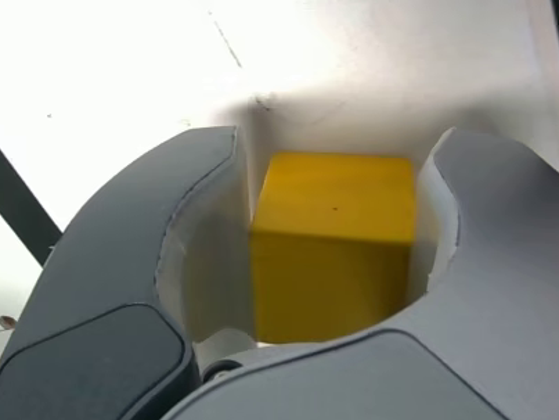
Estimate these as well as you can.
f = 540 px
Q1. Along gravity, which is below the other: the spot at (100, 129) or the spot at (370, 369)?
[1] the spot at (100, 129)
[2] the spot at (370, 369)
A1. [1]

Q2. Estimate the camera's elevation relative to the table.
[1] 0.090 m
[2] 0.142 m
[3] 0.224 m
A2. [2]

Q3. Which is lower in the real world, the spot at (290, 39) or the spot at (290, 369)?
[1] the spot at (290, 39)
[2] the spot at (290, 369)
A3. [1]

